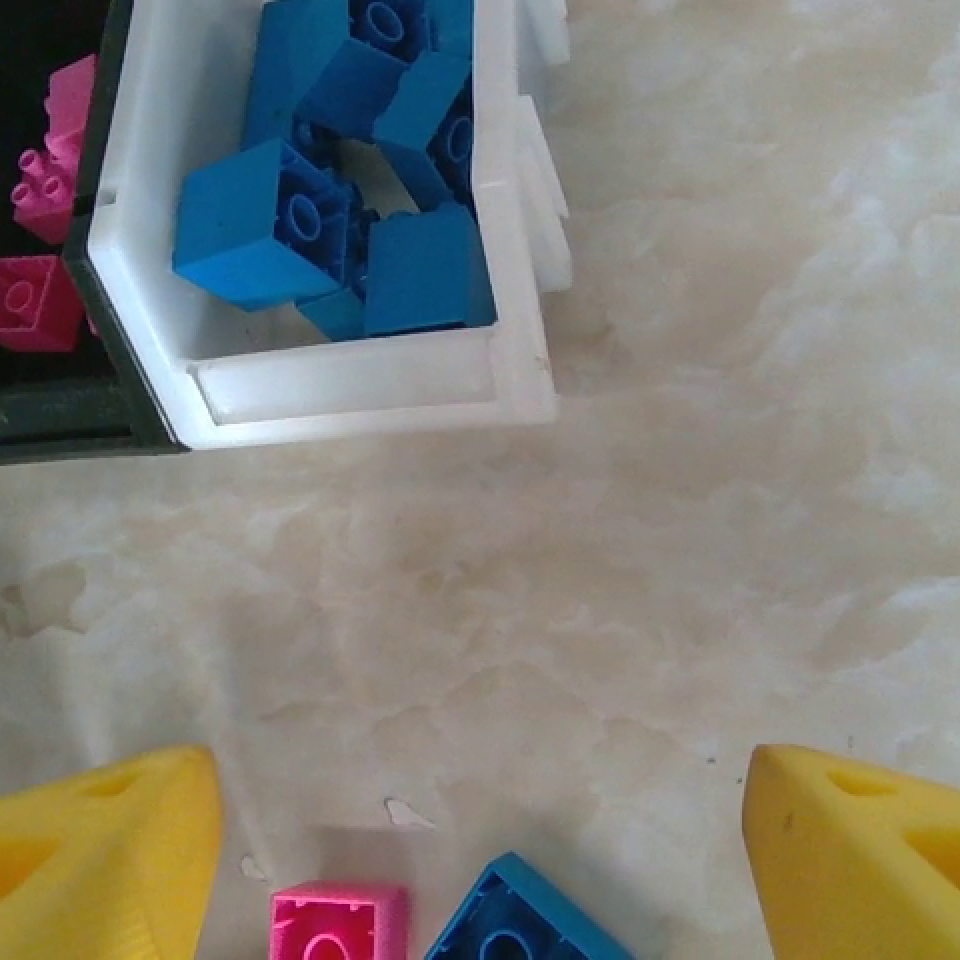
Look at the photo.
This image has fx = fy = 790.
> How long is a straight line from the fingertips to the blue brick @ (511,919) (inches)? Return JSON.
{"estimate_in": 5}
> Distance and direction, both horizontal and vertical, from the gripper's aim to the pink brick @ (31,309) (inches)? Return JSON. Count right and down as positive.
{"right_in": -7, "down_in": 0}
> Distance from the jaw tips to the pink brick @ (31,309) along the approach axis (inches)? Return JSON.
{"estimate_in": 9}
